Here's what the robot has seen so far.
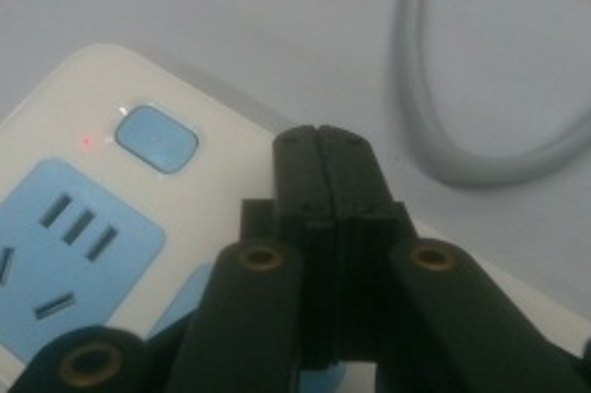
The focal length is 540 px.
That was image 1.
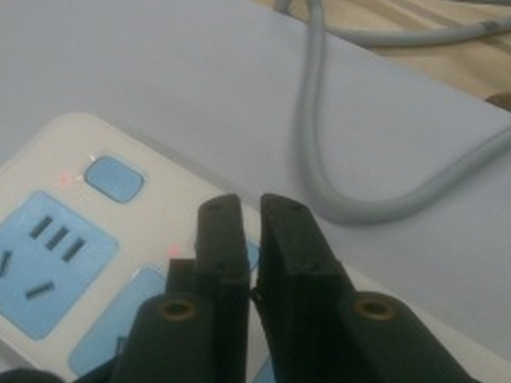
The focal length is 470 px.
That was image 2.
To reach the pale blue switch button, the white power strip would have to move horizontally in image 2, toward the right.
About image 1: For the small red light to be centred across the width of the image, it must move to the right.
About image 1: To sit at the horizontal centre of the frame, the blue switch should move right.
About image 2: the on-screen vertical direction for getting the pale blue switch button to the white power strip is down
